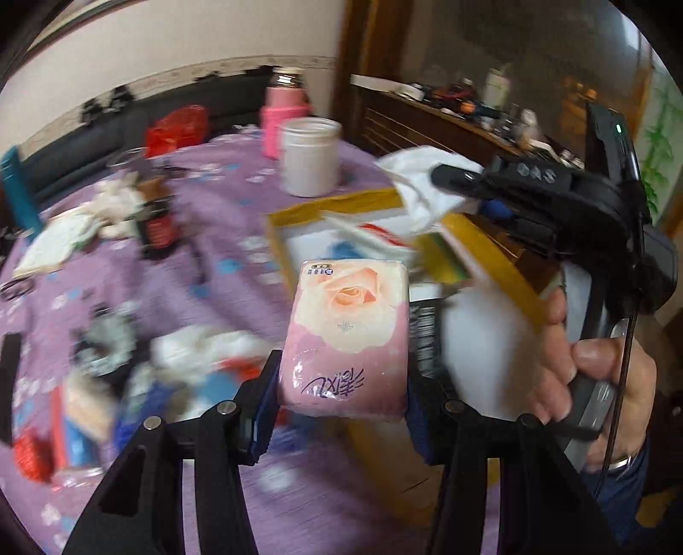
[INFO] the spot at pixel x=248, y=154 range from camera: 46.0 cm
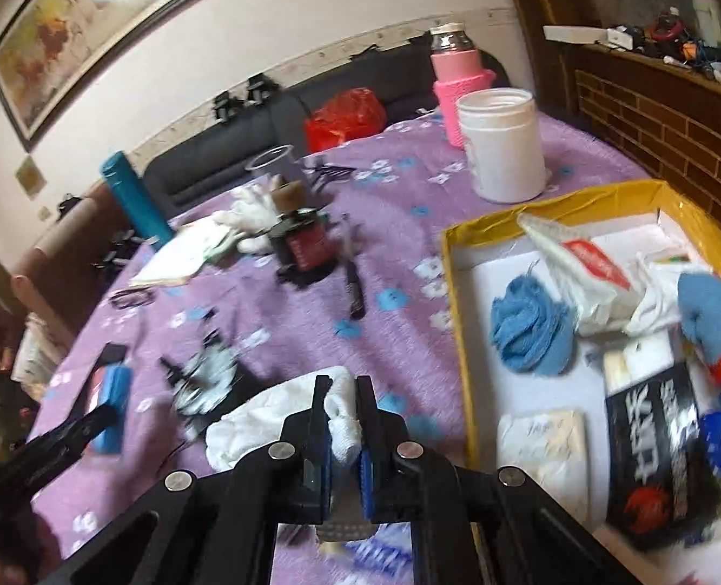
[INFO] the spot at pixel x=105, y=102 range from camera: 124.6 cm
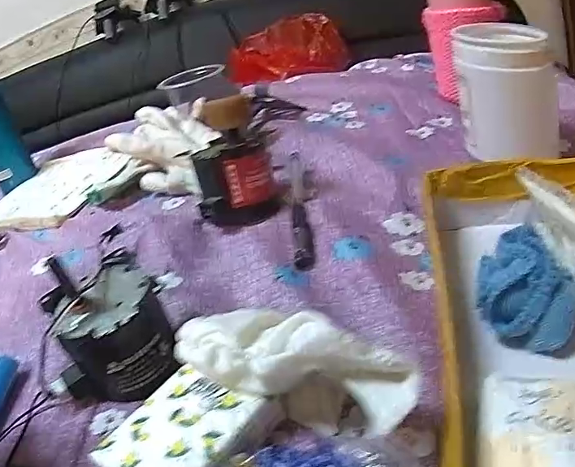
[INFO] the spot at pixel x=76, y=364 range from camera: 24.0 cm
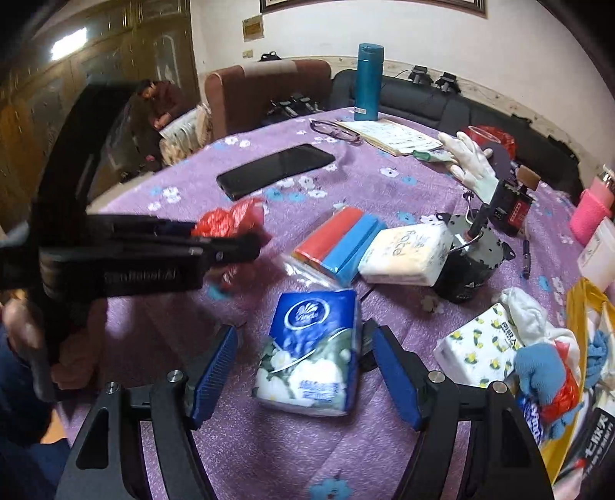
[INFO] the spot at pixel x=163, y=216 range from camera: 25.8 cm
